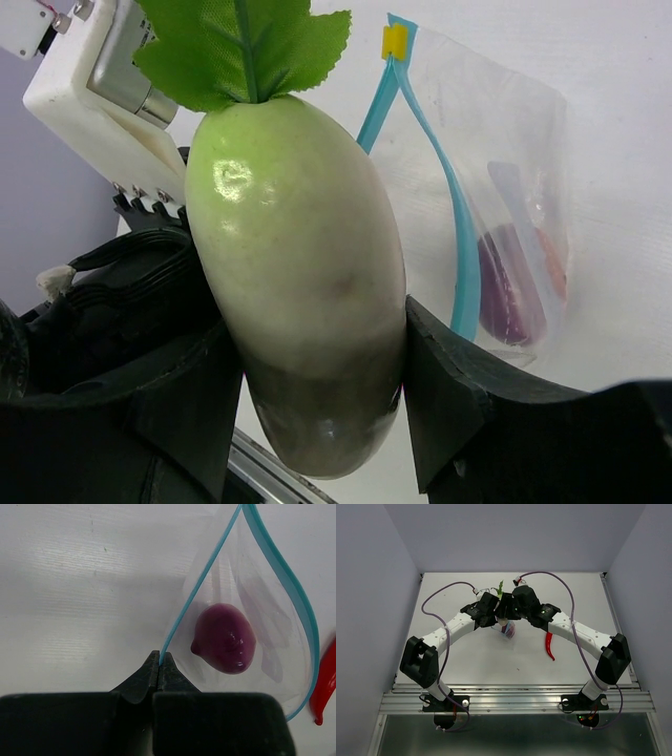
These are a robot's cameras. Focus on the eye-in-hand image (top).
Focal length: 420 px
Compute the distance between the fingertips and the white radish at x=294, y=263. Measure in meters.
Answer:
~0.058 metres
